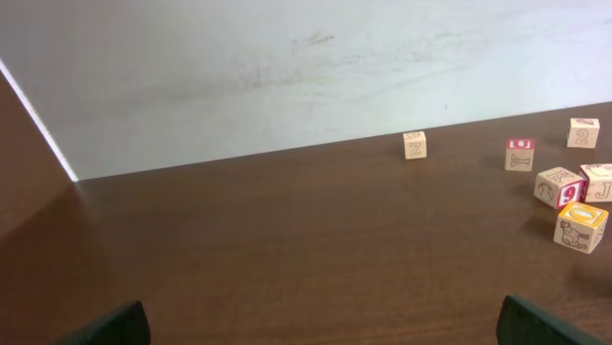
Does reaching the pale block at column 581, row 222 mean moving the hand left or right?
right
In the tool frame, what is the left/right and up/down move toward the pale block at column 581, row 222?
right 22.3 centimeters, down 8.8 centimeters
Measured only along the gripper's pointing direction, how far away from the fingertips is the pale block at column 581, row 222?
19.3 centimeters
